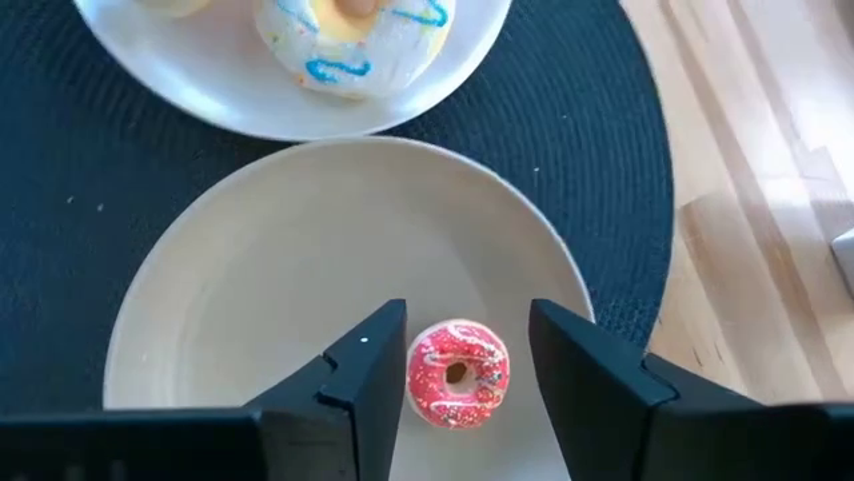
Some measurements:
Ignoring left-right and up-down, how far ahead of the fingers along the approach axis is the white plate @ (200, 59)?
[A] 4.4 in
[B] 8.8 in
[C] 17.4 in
A
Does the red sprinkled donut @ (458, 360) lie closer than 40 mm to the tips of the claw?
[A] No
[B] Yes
A
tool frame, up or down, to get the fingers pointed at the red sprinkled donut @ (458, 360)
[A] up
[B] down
B
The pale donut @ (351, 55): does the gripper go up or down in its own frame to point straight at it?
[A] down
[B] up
B
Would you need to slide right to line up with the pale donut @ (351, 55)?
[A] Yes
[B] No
B
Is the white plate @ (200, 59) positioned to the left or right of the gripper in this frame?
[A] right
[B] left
B
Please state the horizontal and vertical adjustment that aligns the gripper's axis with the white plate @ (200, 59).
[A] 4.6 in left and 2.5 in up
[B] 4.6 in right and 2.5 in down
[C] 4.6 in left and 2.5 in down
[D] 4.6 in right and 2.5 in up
A
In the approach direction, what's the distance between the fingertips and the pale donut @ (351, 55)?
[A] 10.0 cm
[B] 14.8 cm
A
